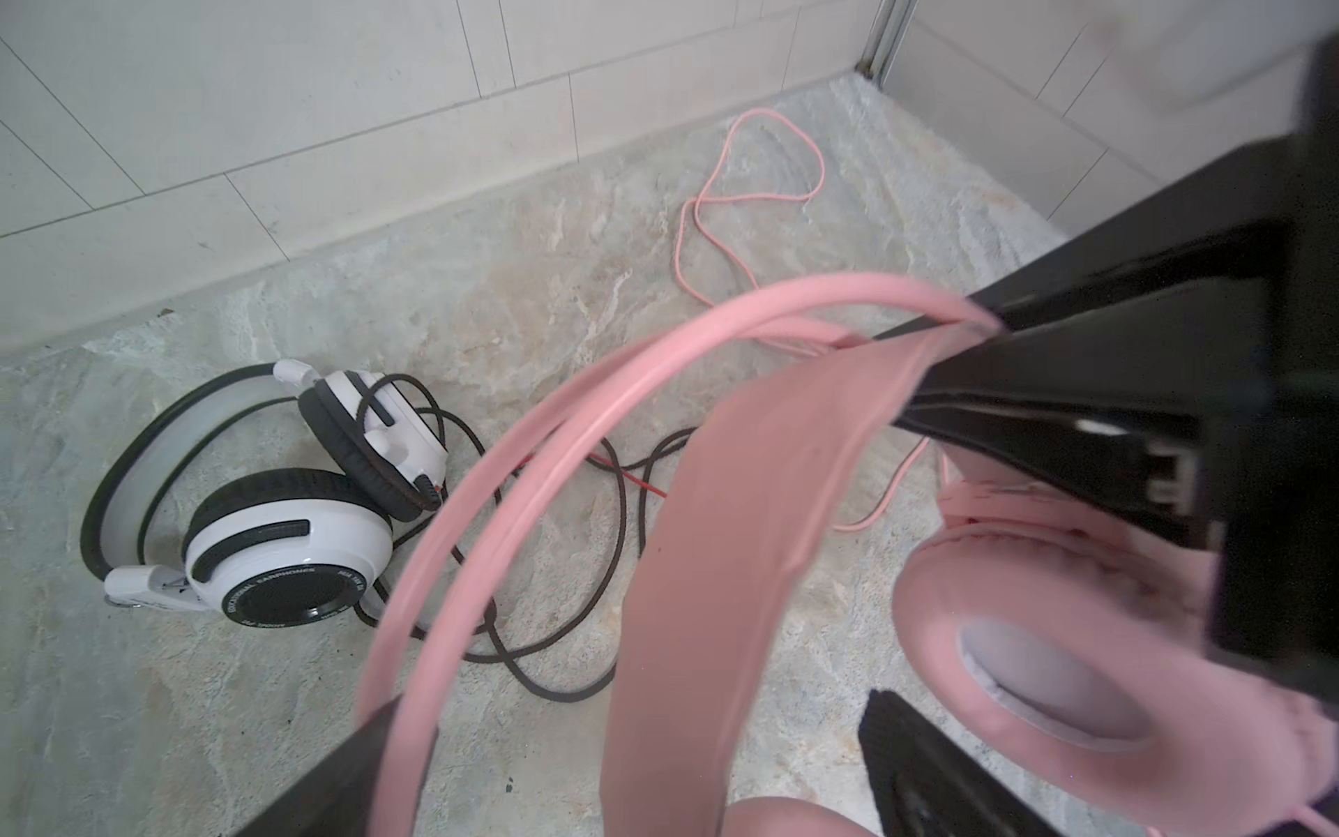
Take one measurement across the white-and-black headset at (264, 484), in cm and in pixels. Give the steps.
Actual size ~ 17.9 cm
Edge pixels: (246, 624), (281, 360)
Apparent size = sqrt((281 - 246)**2 + (624 - 360)**2) = 266 px
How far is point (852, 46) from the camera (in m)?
0.65
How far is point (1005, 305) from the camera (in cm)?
10.5
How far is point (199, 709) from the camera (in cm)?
29.5
